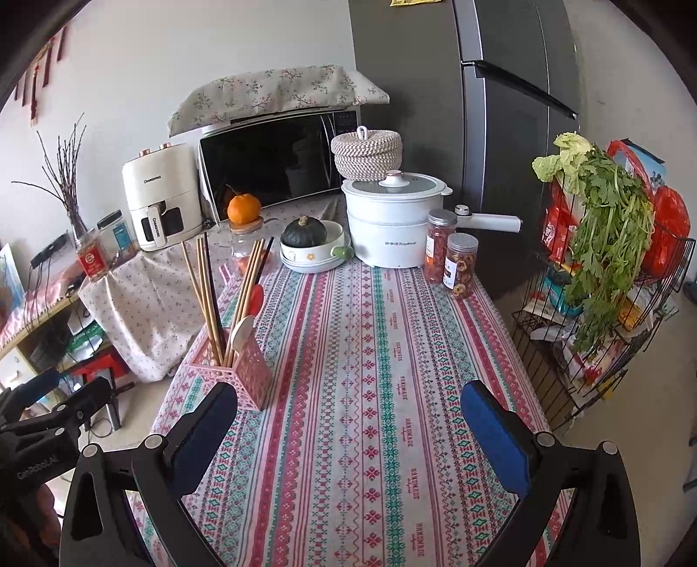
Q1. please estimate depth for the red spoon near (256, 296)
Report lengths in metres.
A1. Approx. 0.310 metres.

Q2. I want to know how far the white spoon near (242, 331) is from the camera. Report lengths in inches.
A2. Approx. 11.8 inches.

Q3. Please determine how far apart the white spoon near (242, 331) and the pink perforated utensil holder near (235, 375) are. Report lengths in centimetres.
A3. Approx. 5.3 centimetres.

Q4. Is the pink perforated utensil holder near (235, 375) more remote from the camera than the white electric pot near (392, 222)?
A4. No.

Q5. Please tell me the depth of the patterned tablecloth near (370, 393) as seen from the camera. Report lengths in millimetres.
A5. Approx. 359 millimetres.

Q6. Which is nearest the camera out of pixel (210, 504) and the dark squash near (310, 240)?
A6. Pixel (210, 504).

